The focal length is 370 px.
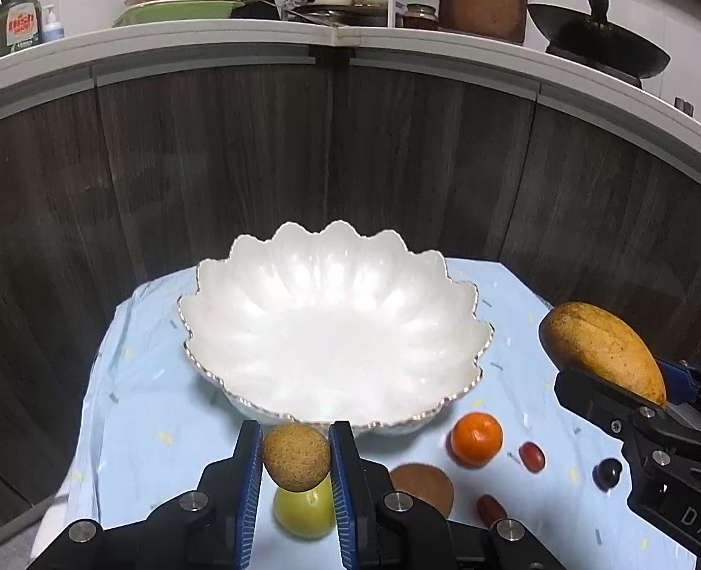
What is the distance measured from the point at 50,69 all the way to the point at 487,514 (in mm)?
602

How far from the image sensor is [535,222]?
1.713ft

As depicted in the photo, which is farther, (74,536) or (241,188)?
(241,188)

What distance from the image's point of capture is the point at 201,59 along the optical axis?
0.43m

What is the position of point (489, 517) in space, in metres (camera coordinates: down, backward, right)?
(0.165, -0.224, 0.111)

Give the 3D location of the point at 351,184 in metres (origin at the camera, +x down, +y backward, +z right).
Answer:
(-0.203, -0.730, 0.005)

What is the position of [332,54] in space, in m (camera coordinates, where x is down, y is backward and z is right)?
(-0.442, -0.612, -0.017)

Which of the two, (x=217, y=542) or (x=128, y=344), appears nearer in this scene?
(x=217, y=542)

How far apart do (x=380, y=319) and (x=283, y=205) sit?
37.7 cm

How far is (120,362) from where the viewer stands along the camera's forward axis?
0.31 meters

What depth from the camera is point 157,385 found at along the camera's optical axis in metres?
0.29

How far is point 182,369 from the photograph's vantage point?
317 mm

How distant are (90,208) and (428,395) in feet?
1.50

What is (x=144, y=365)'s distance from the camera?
311 mm

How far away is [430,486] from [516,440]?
13.2 centimetres

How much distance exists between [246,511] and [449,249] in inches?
24.59

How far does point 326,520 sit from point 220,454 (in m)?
0.10

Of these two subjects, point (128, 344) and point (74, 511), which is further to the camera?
point (128, 344)

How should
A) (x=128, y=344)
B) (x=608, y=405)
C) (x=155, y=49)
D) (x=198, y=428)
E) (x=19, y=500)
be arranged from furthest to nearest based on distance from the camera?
(x=19, y=500) → (x=155, y=49) → (x=128, y=344) → (x=198, y=428) → (x=608, y=405)

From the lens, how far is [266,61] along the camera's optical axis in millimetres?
518

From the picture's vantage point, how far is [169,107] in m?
0.43

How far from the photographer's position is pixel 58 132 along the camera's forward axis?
1.043 feet

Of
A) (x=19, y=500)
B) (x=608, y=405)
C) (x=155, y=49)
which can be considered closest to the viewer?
(x=608, y=405)
